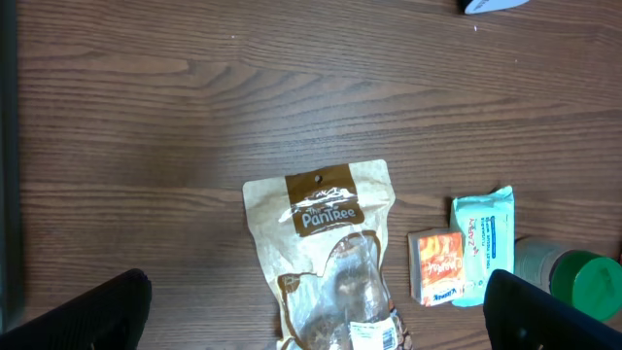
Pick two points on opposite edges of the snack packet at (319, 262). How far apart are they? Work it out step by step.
Physical size ≈ 12.7 cm
Endpoints: (262, 270), (382, 255)
Size in the image = √((382 − 262)² + (270 − 255)²) = 121 px
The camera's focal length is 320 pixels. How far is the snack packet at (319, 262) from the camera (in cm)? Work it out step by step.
Distance from the camera = focal length × physical size / size in the image = 320 × 12.7 / 121 = 33.6 cm
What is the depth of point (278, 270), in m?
0.316
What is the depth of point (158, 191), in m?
0.301
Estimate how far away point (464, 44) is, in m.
0.358
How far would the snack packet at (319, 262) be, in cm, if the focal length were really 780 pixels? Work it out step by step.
Distance from the camera = focal length × physical size / size in the image = 780 × 12.7 / 121 = 81.9 cm
